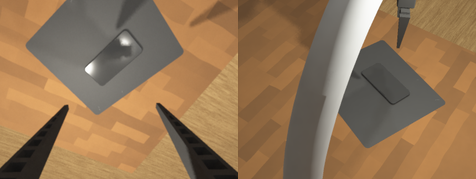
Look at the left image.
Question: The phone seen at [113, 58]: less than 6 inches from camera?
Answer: no

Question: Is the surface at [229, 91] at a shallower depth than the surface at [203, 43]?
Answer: no

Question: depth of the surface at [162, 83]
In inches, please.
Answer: 14.8 inches

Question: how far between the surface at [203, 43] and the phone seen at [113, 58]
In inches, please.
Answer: 8.6 inches

